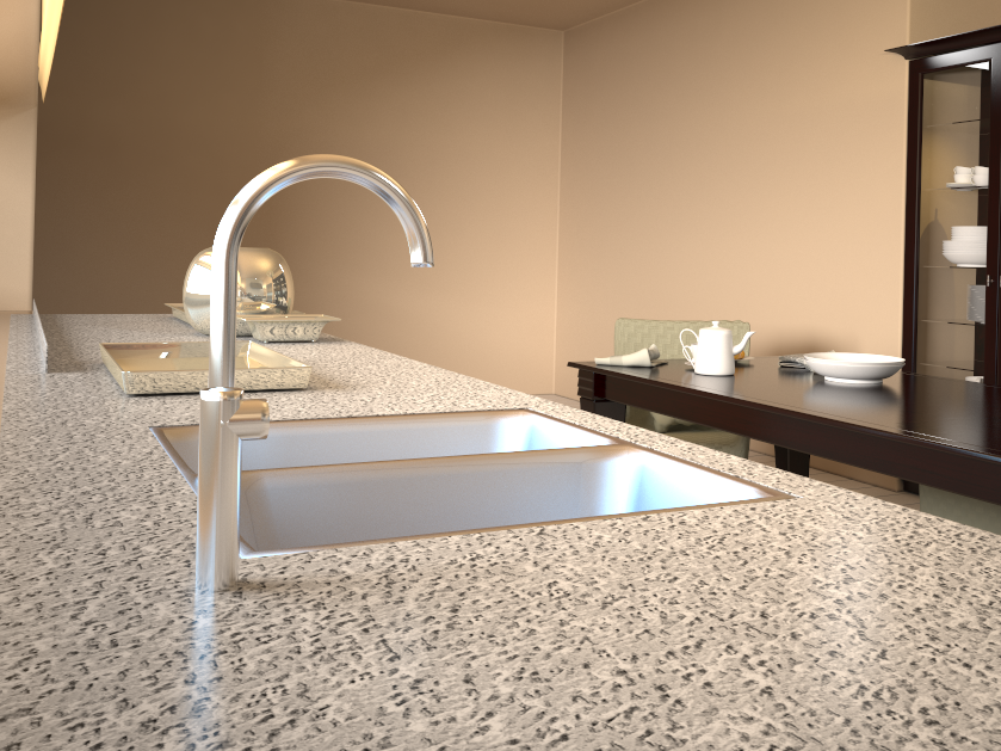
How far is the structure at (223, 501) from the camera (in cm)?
61.2
